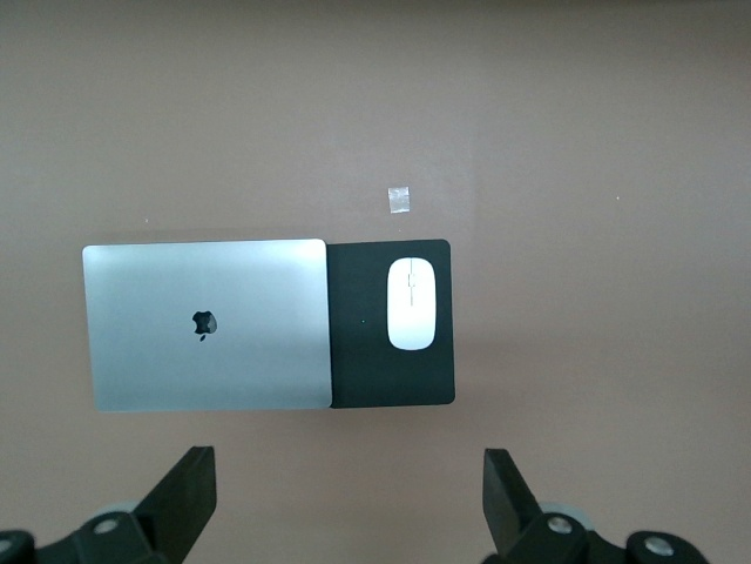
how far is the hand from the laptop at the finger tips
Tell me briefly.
The straight-line distance between the gripper tips and the laptop is 0.445 m.
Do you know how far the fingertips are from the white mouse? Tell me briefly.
From the fingertips, the distance to the white mouse comes to 0.402 m.
